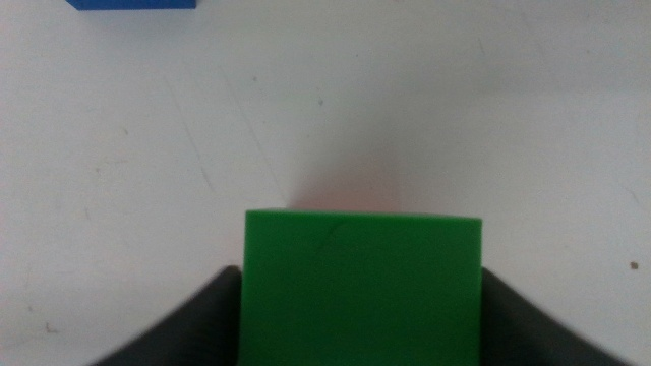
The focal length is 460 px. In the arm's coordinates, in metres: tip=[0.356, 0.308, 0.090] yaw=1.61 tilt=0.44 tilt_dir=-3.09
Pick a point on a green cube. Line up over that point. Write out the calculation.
Green cube: pixel (362, 290)
Going straight down, the gripper lands at: (351, 304)
Offset right in the picture ≈ 0.001 m
Offset up in the picture ≈ 0.007 m
Picture right, in the arm's axes = (cos(yaw), sin(yaw)) = (cos(1.61), sin(1.61)) = (-0.039, 0.999)
Picture up, in the arm's axes = (-sin(yaw), cos(yaw)) = (-0.999, -0.039)
Move = offset right × picture right + offset up × picture up = 0.001 × (-0.039, 0.999) + 0.007 × (-0.999, -0.039) = (-0.007, 0.001) m
New position = tip + move = (0.356, 0.308) + (-0.007, 0.001) = (0.349, 0.309) m
Distance to move = √((-0.007)² + 0.001²) = 0.007 m
Lined up to begin with (within 0.02 m)? 0.007 < 0.02, so yes
